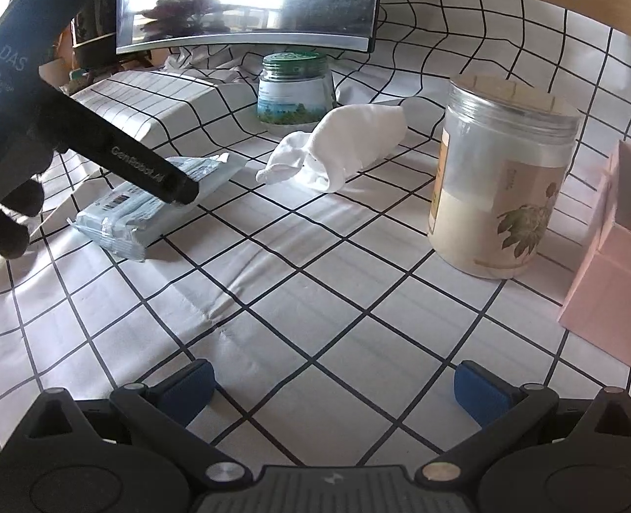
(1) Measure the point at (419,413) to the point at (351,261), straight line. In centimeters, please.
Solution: roughly 10.0 centimeters
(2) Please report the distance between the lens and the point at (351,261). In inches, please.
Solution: roughly 8.4 inches
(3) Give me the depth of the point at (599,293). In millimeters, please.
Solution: roughly 139 millimeters
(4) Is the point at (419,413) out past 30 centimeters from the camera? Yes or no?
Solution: no
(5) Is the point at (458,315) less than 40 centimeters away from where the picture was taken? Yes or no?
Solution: yes
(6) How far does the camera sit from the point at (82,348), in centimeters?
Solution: roughly 16.6 centimeters
